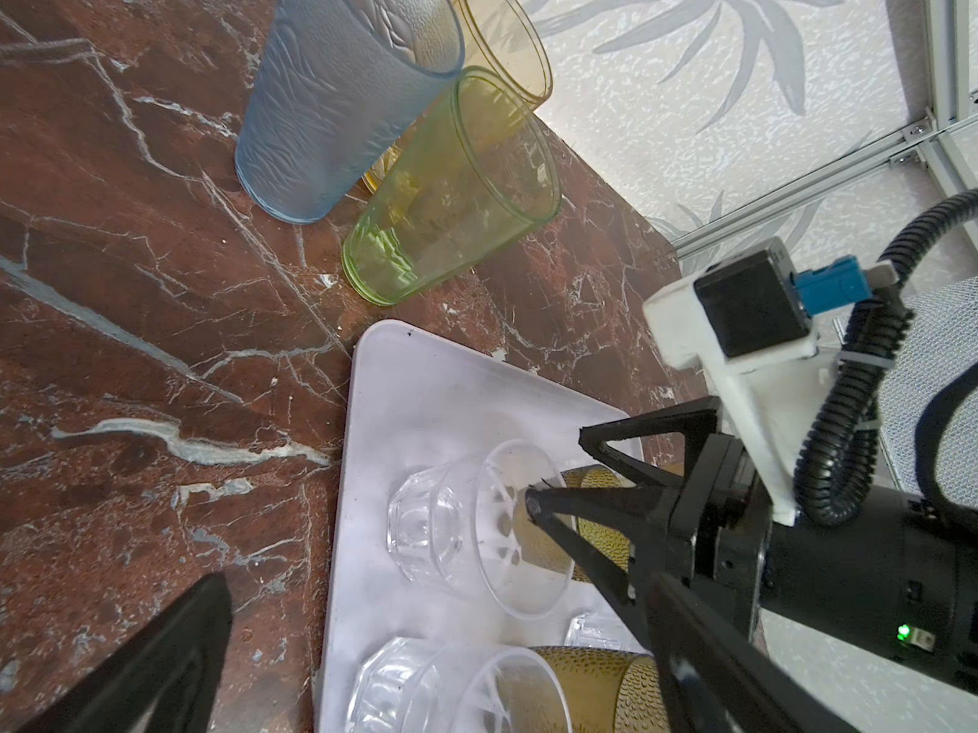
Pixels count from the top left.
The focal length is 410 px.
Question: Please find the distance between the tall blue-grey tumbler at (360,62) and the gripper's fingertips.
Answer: Roughly 191 millimetres.

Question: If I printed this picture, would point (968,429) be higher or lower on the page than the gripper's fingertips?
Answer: Point (968,429) is higher in the picture.

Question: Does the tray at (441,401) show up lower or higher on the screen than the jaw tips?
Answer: In the shot, the tray at (441,401) appears higher than the jaw tips.

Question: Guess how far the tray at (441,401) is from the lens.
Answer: Somewhere near 319 millimetres.

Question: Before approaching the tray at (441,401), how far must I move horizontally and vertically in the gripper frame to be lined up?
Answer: To center the tray at (441,401) on the tool axis, the gripper moves 1 millimetre to the right and 80 millimetres down.

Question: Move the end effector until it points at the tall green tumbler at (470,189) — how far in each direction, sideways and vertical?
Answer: 15 millimetres to the right and 69 millimetres up should do it.

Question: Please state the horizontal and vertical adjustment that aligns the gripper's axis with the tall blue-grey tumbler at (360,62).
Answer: The sideways and vertical offset from the gripper's axis to the tall blue-grey tumbler at (360,62) is 34 millimetres to the left and 116 millimetres up.

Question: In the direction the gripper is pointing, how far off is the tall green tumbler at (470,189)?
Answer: Something like 152 millimetres.

